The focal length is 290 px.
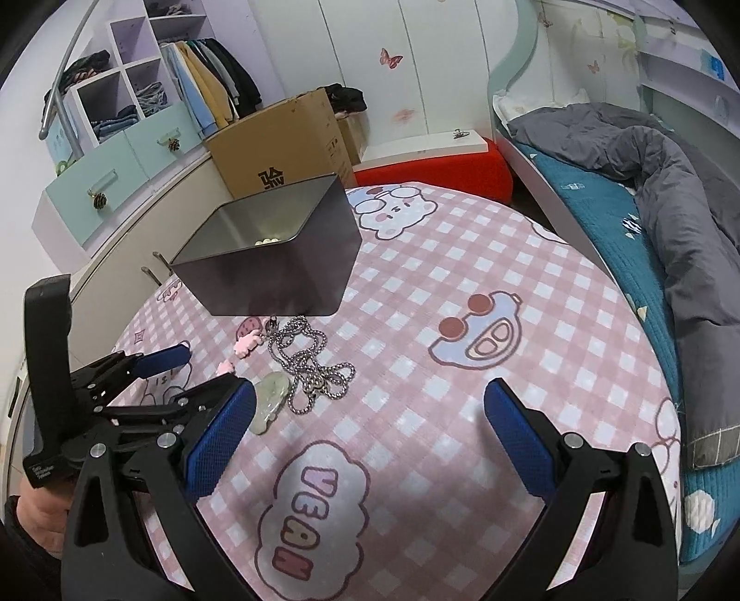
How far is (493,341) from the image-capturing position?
0.510 ft

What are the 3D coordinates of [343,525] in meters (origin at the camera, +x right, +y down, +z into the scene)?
(-0.012, 0.110, 0.107)

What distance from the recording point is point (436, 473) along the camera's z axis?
0.117m

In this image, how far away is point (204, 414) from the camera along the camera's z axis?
0.079 m

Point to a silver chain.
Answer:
(310,364)

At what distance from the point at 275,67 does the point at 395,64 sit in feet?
2.158

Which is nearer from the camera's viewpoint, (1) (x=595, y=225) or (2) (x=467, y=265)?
(2) (x=467, y=265)

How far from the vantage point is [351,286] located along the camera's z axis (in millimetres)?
220

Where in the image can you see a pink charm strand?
(227, 367)

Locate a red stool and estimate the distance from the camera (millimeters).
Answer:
(440,167), 1217 millimeters

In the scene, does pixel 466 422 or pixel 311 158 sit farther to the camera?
pixel 311 158

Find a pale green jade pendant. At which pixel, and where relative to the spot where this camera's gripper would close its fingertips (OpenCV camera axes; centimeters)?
(271, 402), offset (-6.1, 2.6, 3.2)

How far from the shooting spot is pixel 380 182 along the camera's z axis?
1312mm

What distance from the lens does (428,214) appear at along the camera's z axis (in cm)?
25.0

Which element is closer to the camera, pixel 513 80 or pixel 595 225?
pixel 595 225

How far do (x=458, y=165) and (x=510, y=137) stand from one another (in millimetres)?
316

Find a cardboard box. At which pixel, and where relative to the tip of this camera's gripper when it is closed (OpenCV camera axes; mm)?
[277,148], offset (-329, -586, 753)

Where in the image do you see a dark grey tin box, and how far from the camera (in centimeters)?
[277, 277], 18.4 centimeters

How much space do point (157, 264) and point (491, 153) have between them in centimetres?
144.7

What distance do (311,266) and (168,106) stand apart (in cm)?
132.7

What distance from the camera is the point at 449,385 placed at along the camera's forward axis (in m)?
0.146

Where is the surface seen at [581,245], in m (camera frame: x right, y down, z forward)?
(0.600, -0.158, 0.634)

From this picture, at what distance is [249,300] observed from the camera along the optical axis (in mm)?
212
